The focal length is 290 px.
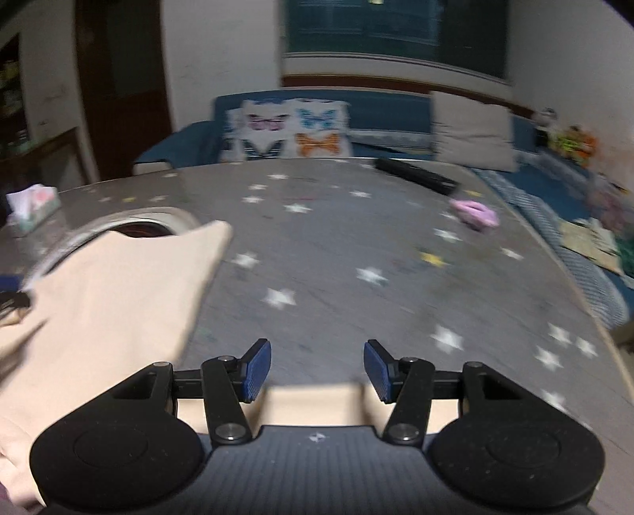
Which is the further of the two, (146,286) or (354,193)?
(354,193)

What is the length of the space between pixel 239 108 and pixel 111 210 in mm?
1404

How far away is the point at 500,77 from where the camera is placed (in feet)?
6.274

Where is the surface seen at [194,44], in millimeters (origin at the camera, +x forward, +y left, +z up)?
(1373, 807, 1512)

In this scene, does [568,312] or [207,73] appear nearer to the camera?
[568,312]

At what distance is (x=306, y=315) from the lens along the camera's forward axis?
23.8 cm

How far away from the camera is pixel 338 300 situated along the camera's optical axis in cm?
25.0

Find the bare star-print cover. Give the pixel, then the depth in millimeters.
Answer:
(357, 258), 296 millimeters

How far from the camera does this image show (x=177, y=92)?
1577 millimetres

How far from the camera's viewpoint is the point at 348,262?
29.0 cm

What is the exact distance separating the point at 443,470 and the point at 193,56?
2.197 m

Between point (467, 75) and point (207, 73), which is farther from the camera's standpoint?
point (467, 75)

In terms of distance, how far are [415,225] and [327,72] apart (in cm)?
209.3

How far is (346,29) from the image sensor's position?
70.43 inches

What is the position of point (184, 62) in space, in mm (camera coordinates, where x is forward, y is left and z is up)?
(1446, 883, 1417)

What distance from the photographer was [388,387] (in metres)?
0.091

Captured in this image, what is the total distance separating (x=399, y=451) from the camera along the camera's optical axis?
1.94 inches

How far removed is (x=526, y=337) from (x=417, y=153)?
5.451ft
